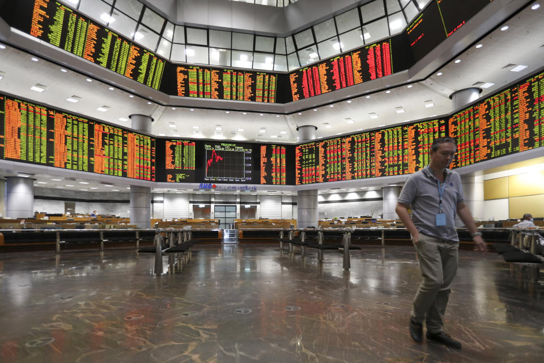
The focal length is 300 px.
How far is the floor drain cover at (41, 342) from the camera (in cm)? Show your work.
Edges: (25, 345), (54, 339)
Actual size ≈ 22.6 cm
Size in the image = √((54 − 25)² + (345 − 339)²) = 30 px
Depth = focal length × actual size ÷ size in the image = 300 × 22.6 ÷ 30 = 226.0 cm
